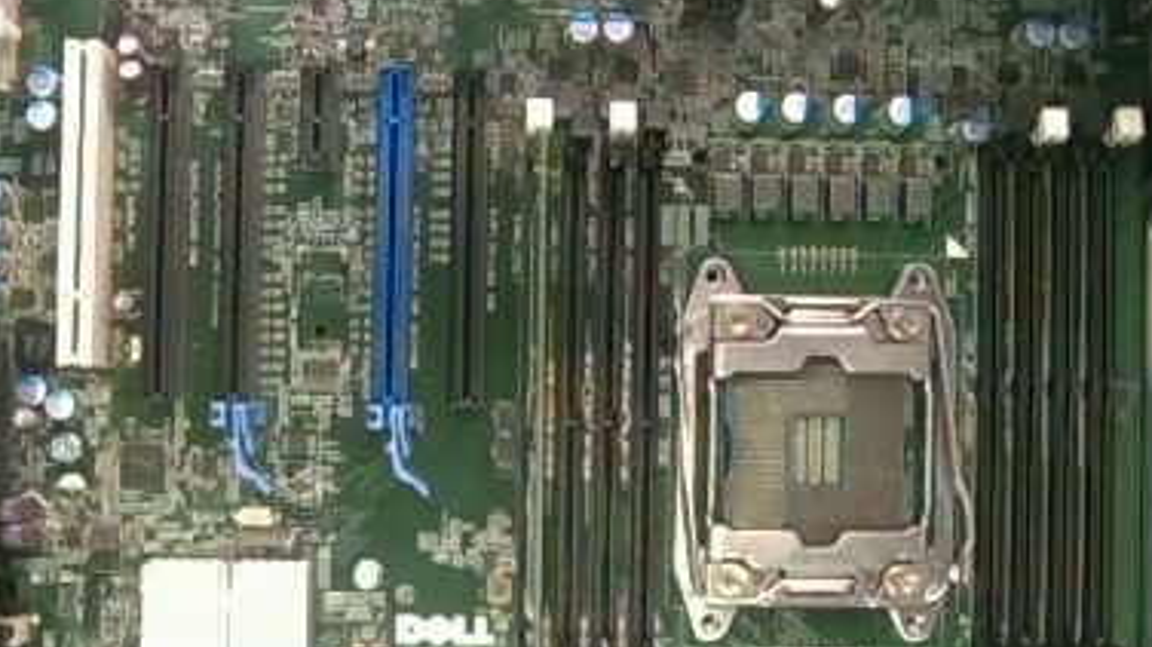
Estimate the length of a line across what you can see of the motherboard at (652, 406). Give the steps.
Physical size ≈ 30.8 cm
Endpoints: (13, 406), (1135, 406)
Size in pixels = 1135 − 13 = 1122 px
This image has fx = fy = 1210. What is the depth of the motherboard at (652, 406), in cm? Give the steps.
Distance = focal length × physical size ÷ size in pixels = 1210 × 30.8 ÷ 1122 = 33.2 cm
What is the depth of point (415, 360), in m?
0.332
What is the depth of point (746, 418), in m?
0.331
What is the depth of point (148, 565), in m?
0.322
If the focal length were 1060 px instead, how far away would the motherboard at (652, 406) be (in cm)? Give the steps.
Distance = focal length × physical size ÷ size in pixels = 1060 × 30.8 ÷ 1122 = 29.1 cm
